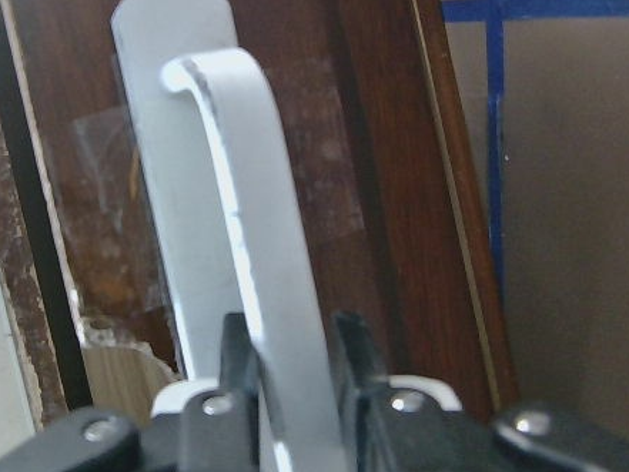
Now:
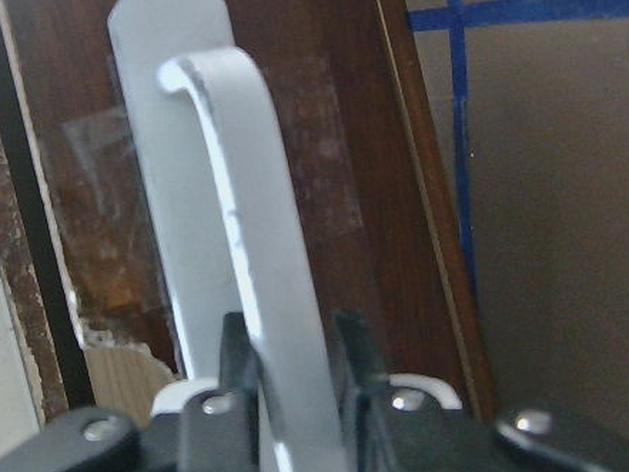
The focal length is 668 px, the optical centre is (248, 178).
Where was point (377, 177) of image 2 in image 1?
[402, 177]
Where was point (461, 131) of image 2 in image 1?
[494, 131]
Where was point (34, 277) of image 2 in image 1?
[36, 279]
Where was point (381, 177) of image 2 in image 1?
[407, 177]
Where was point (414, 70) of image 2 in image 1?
[445, 64]
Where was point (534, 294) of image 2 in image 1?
[567, 307]
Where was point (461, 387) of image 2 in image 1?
[484, 401]
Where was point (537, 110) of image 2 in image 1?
[582, 112]
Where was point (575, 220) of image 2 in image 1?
[619, 232]
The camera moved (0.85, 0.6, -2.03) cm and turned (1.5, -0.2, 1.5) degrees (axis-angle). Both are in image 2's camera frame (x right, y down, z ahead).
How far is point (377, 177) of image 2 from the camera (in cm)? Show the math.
Match in image 1: (402, 177)
Lens distortion: small
With the camera's turn undone = (402, 177) rotated by (-1.5, 0.2, -1.5) degrees = (405, 190)
Parallax in x = 405 − 377 = 28 px
Pixels from centre = 405 − 248 = 157 px
Depth = (focal length × move right − pixels from centre × move ahead) / parallax = (668 × 0.85 − 157 × (-2.03)) / 28 = (567.8 − (-318.71)) / 28 = 886.51 / 28 = 31.7 cm
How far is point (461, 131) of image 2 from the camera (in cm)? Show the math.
Match in image 1: (494, 131)
Lens distortion: small
With the camera's turn undone = (494, 131) rotated by (-1.5, 0.2, -1.5) degrees = (495, 142)
Parallax in x = 495 − 461 = 34 px
Pixels from centre = 495 − 248 = 247 px
Depth = (focal length × move right − pixels from centre × move ahead) / parallax = (668 × 0.85 − 247 × (-2.03)) / 34 = (567.8 − (-501.41)) / 34 = 1069.21 / 34 = 31.4 cm
